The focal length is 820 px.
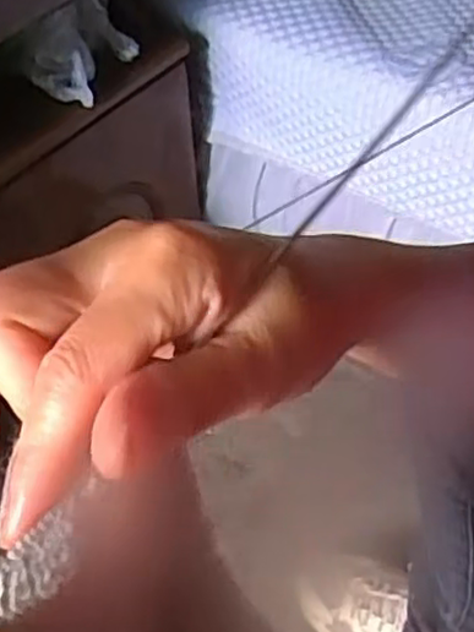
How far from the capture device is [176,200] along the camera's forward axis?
38.75 inches

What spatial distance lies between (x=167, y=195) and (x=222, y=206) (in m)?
0.068

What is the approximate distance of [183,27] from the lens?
2.786 ft

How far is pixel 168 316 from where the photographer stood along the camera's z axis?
0.702 feet

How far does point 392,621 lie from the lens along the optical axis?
2.592ft

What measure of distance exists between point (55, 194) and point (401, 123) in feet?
1.305

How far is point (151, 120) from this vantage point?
907 mm

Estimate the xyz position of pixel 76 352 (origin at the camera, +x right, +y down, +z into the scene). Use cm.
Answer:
(-4.0, 0.8, 20.7)

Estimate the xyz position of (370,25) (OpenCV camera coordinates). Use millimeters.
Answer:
(133, -290, 787)

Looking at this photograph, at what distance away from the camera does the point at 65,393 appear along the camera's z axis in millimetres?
207

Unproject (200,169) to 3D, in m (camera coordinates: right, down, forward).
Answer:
(-0.044, -0.178, 0.974)

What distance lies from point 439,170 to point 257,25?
24.1cm

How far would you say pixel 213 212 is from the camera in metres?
0.997

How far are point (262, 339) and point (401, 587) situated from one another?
26.40 inches

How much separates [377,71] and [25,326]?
0.612m

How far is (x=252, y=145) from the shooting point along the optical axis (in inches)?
35.73

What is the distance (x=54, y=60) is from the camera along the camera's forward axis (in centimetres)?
75.4
